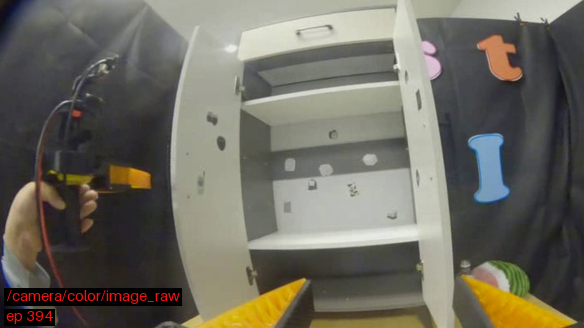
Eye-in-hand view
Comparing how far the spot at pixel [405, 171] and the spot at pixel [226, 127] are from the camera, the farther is the spot at pixel [405, 171].
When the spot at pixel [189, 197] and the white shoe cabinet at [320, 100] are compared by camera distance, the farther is the white shoe cabinet at [320, 100].
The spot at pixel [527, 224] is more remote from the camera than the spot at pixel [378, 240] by 5 in.
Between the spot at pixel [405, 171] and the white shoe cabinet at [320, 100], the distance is 16 in.
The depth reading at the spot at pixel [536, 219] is 28 in.
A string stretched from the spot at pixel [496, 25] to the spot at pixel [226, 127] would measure 49 in.
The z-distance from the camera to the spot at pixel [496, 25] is 32 in.
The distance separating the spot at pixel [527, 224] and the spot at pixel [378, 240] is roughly 28 in.
